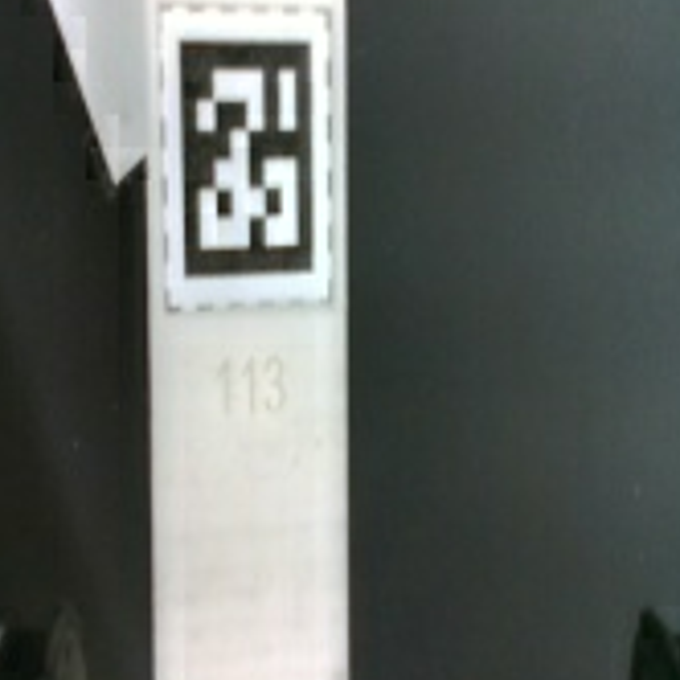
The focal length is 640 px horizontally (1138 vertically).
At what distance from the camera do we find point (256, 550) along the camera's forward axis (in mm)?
102

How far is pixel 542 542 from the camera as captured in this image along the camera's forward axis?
0.462ft

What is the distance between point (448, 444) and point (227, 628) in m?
0.055

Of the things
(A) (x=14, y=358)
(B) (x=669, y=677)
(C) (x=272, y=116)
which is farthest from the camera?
(A) (x=14, y=358)

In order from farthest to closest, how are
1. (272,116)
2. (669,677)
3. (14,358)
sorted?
(14,358)
(272,116)
(669,677)

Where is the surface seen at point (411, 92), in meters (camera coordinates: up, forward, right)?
(0.028, 0.132, 0.015)

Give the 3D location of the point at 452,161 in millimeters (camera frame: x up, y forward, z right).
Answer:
(21, 134, 23)

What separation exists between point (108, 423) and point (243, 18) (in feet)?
0.187

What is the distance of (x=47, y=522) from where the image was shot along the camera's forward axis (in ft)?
0.416

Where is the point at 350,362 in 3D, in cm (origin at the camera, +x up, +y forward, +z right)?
(-0.3, 13.3, 0.2)

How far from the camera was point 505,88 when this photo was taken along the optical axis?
13.5cm

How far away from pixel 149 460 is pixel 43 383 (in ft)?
0.072

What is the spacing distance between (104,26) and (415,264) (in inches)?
2.63

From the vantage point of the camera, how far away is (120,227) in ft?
0.413

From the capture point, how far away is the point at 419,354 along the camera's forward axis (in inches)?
5.33

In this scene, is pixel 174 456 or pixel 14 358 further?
pixel 14 358

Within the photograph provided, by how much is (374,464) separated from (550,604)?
0.043 m

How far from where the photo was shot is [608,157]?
0.139m

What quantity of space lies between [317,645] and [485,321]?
0.056 m

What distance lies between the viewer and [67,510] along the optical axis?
0.127 m

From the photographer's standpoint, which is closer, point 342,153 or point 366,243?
point 342,153

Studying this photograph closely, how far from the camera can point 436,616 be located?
0.454ft

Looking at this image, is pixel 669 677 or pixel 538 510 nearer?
pixel 669 677
